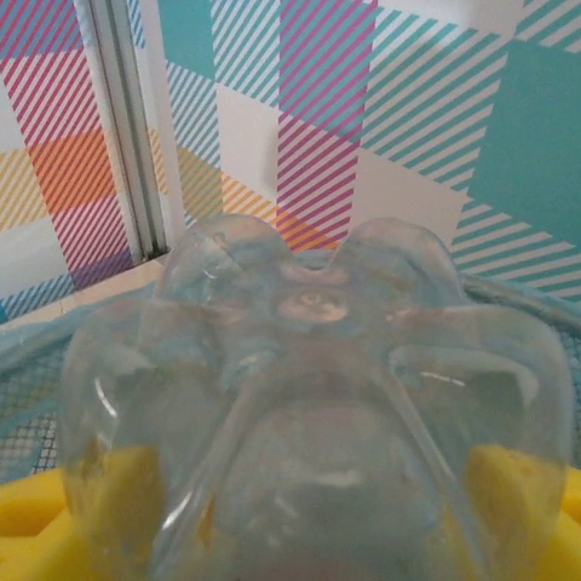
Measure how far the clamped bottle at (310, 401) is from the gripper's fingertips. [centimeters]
Distance is 2.9 centimeters.

